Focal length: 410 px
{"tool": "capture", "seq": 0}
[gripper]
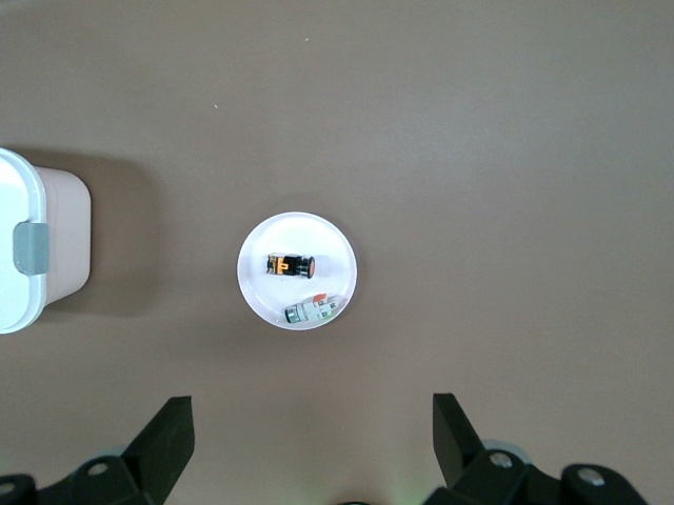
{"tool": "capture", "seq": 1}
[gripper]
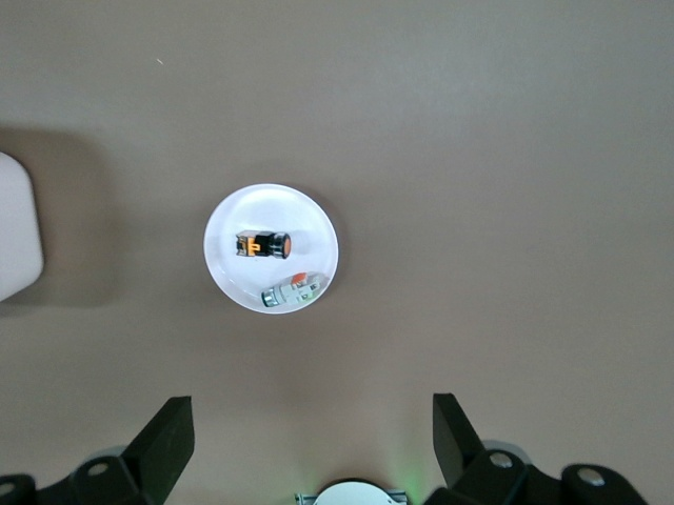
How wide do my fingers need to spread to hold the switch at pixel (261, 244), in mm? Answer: 35
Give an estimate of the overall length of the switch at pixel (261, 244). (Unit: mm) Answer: 72
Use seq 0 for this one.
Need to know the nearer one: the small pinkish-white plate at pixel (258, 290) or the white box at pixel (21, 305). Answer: white box
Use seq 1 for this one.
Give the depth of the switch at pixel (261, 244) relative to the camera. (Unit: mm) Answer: 534
